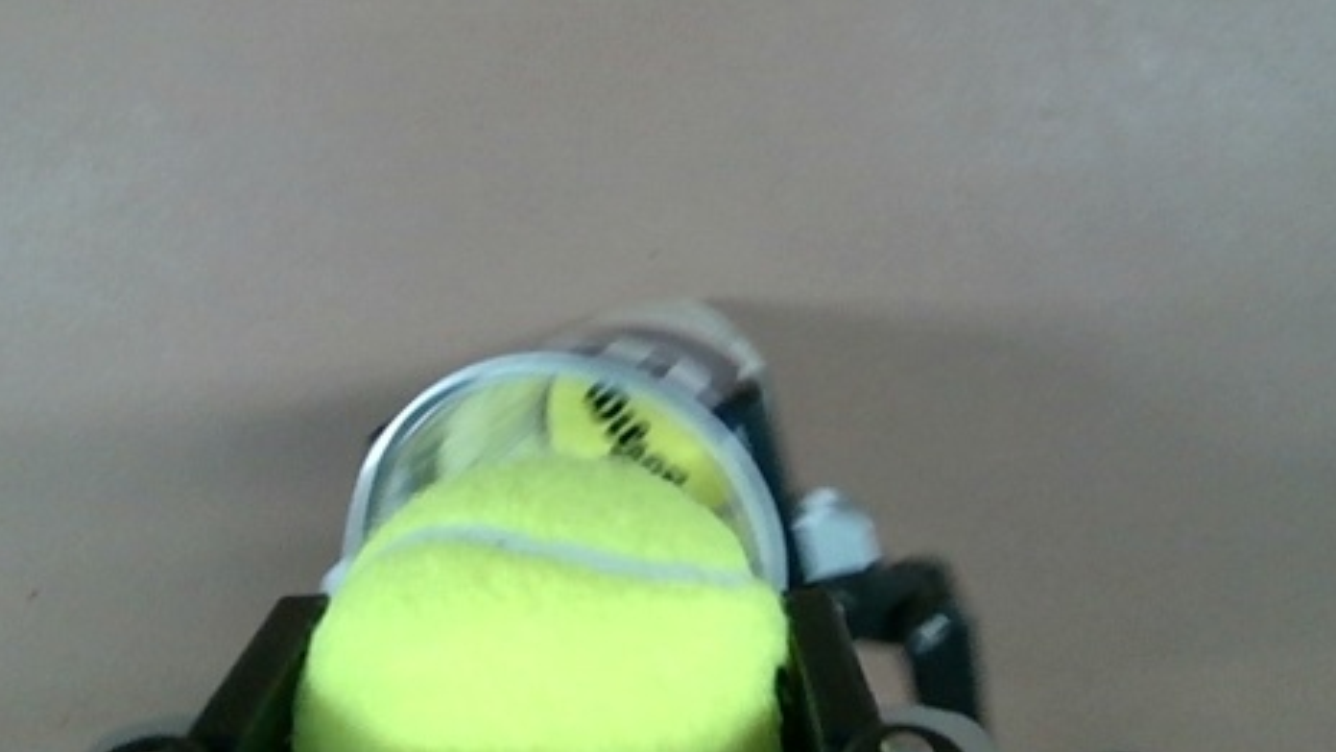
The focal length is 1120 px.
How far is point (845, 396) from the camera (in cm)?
39.0
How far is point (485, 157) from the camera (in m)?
0.40
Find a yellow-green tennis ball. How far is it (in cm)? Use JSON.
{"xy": [542, 718], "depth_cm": 11.5}
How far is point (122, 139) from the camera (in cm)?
42.0
